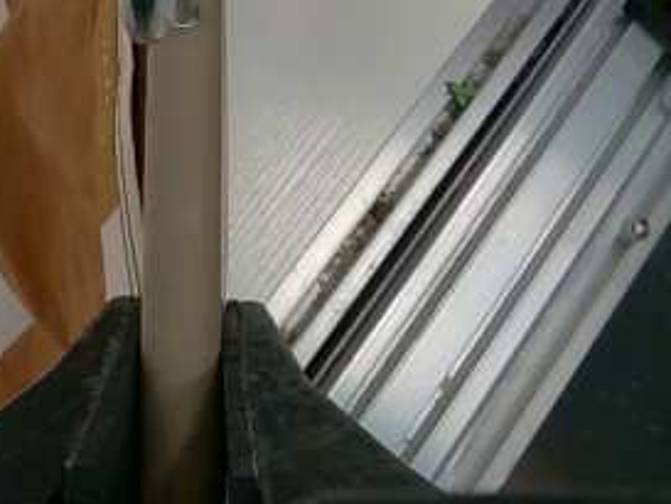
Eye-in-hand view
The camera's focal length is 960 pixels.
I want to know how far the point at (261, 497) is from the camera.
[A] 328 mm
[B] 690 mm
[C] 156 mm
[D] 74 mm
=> [D]
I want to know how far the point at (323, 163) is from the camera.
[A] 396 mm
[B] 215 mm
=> [A]
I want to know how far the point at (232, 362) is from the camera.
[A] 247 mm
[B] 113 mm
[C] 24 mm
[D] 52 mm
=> [B]
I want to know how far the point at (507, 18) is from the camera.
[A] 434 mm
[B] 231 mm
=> [A]
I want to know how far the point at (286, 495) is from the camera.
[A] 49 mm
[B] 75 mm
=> [B]
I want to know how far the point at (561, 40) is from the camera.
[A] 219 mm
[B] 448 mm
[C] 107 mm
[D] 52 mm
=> [B]
